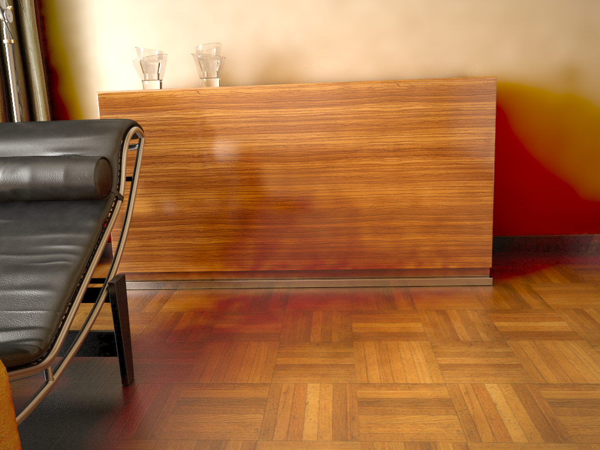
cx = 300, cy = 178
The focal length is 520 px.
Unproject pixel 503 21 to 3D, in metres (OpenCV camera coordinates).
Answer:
(0.97, -0.75, 2.48)

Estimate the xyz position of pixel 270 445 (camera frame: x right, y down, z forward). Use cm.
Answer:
(-7, 67, 129)

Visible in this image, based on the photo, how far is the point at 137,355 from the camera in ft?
5.80

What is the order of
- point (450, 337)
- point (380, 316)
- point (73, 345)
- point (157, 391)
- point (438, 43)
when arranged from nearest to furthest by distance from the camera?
point (73, 345) → point (157, 391) → point (450, 337) → point (380, 316) → point (438, 43)

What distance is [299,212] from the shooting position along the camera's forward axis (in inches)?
88.4

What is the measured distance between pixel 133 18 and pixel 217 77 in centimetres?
64

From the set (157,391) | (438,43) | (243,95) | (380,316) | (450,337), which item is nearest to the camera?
(157,391)

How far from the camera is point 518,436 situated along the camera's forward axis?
50.8 inches

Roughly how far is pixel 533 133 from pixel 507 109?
177mm

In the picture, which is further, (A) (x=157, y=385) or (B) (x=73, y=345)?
(A) (x=157, y=385)

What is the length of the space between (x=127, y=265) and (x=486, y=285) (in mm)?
1595

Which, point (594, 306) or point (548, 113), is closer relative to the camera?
point (594, 306)

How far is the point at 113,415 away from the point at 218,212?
3.24 feet

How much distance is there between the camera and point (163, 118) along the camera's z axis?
2211 millimetres

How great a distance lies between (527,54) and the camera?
249 centimetres

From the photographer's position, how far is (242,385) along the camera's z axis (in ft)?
5.12

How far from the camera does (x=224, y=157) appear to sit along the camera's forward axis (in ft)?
7.30

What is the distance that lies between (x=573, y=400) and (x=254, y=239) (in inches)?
52.2

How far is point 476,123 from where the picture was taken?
2134 mm

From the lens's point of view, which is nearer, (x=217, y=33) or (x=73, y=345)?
(x=73, y=345)

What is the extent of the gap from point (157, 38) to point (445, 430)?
2.14m

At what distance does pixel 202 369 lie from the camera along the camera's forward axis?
5.45 ft

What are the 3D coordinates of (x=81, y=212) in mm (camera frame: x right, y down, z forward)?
(-650, 101, 1541)
